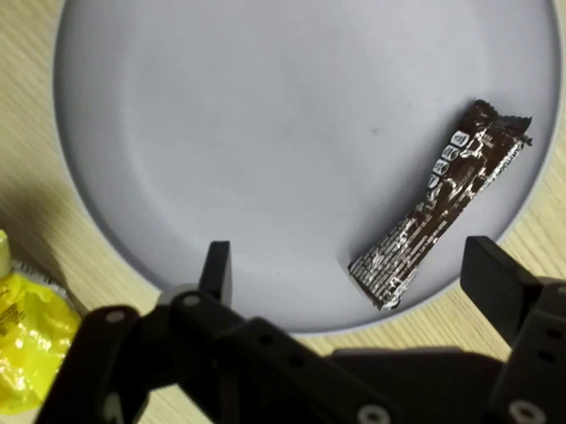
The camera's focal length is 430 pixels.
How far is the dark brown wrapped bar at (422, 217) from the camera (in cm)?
23.8
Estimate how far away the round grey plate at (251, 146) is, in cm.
24.3
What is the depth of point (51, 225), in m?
0.284
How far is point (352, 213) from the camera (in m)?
0.257
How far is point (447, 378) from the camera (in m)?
0.090
